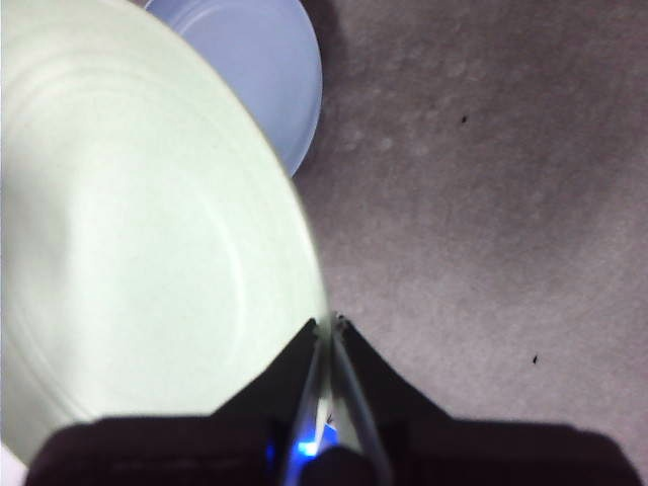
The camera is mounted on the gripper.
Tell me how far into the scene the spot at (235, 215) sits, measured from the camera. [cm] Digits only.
15.0
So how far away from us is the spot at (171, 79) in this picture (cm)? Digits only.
14.1
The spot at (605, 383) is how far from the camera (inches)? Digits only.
11.4
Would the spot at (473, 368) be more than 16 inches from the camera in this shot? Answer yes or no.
no
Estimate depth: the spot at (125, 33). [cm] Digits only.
14.0
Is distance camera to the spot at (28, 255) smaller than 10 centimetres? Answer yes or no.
no
